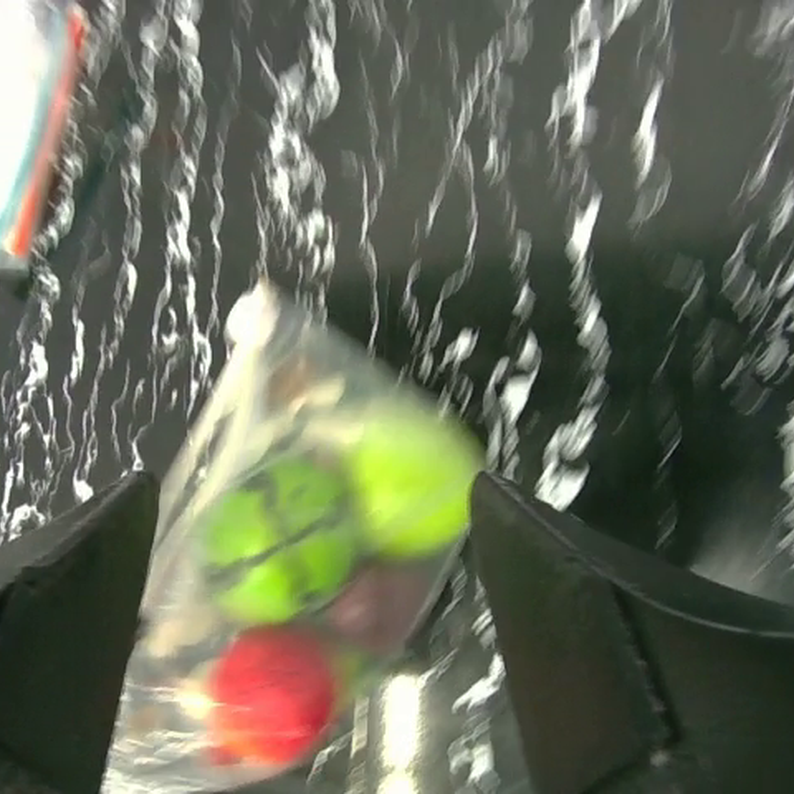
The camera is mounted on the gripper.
### Is the fingertip distance to the bag at (237, 652) shorter than 4 inches? Return a boolean.
false

